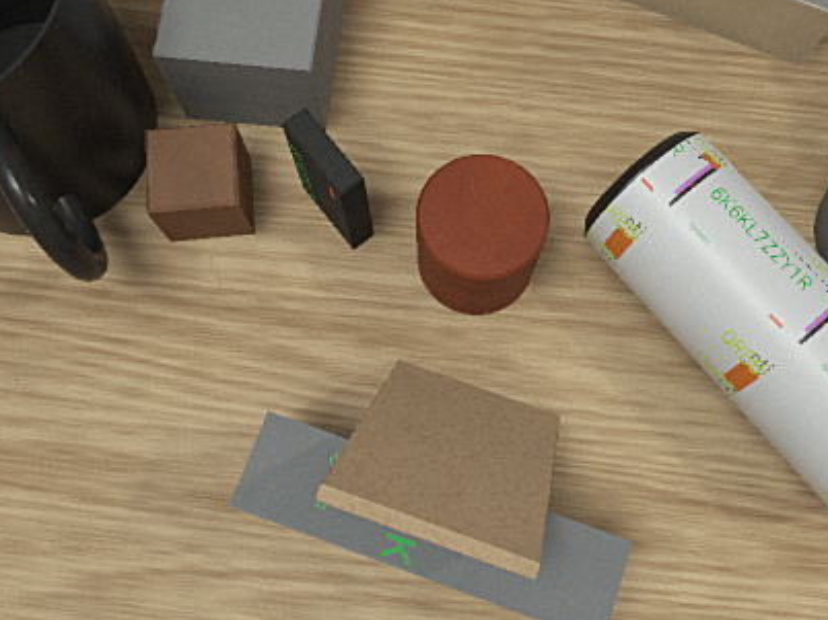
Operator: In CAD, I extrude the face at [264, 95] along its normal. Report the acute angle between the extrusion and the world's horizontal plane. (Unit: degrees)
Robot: 0 deg
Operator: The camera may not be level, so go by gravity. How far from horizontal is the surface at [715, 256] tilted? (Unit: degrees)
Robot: 21 deg
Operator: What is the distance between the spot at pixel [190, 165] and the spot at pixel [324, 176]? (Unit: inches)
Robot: 2.2 inches
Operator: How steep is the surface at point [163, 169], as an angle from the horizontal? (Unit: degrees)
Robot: 0 deg
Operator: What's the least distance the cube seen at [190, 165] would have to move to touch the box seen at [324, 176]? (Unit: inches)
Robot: 0.8 inches
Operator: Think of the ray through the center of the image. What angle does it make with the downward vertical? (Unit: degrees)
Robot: 15 deg
